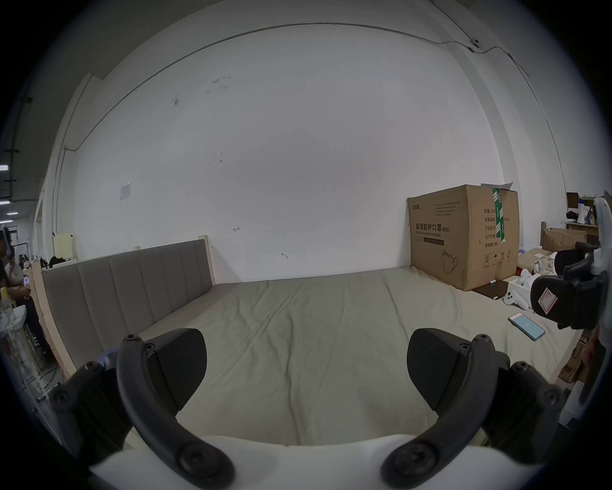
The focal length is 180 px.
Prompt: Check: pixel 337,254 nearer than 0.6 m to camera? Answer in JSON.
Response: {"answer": false}

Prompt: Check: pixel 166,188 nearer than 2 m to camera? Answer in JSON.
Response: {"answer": true}

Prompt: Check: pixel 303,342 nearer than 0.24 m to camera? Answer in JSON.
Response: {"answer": false}

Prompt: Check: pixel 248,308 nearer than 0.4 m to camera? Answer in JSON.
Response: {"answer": false}

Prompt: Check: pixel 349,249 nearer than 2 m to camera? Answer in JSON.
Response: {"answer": true}

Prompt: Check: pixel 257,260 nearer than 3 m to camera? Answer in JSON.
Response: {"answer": true}

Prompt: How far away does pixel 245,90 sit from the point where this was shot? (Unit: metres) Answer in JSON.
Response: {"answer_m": 1.12}

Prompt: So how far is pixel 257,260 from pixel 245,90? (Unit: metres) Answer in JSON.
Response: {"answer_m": 1.45}

